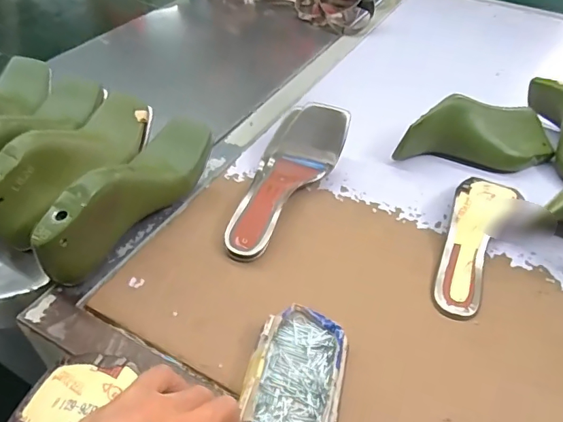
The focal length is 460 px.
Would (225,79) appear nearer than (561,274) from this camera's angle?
No

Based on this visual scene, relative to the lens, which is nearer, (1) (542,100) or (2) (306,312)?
(2) (306,312)

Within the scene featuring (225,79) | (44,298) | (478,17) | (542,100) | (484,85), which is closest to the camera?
(44,298)

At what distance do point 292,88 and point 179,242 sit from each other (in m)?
0.38

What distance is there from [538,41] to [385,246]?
2.461 ft

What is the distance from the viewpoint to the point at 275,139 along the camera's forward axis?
1.996ft

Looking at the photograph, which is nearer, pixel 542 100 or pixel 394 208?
pixel 394 208

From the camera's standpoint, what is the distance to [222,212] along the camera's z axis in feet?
1.84

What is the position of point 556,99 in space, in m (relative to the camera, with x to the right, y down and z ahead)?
(0.406, -0.165, 0.677)

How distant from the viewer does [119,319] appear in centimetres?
45.0

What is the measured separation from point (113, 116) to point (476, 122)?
474mm

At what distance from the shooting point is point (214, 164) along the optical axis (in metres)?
0.62

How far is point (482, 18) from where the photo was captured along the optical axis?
1.02m

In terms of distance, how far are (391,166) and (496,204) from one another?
15.1cm

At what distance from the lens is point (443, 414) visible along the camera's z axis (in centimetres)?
39.2

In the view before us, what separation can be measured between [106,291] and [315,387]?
23.3 cm

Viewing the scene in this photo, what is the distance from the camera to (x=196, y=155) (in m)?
0.55

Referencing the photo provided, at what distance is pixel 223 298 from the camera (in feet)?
1.53

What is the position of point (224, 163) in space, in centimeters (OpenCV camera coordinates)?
(-7.8, -6.5, 62.3)

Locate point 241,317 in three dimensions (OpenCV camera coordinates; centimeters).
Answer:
(-3.9, 10.4, 44.9)

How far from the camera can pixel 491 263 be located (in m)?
0.51

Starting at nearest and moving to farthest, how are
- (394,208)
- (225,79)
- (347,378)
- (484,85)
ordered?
(347,378)
(394,208)
(484,85)
(225,79)

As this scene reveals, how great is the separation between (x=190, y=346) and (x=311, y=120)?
0.32 m
